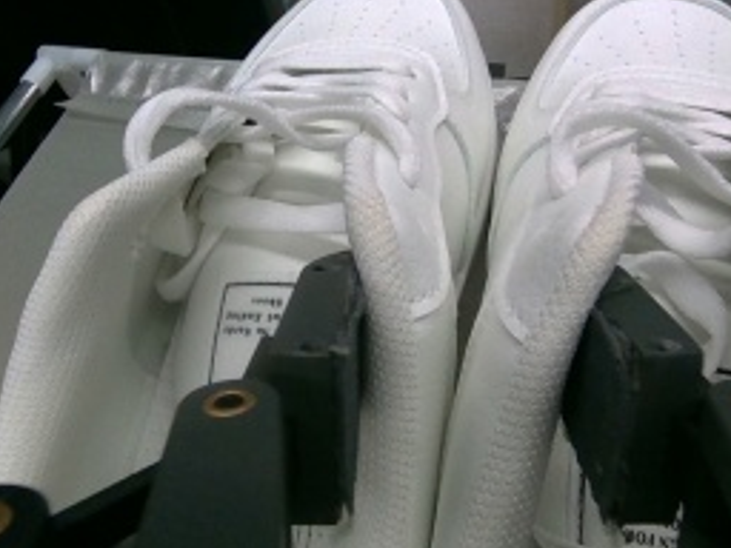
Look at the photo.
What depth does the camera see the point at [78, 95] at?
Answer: The depth is 11.8 in.
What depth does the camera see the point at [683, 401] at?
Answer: The depth is 2.7 in.
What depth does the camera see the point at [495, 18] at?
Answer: The depth is 66.3 in.
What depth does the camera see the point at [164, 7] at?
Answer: The depth is 44.3 in.
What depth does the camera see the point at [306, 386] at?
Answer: The depth is 3.0 in.
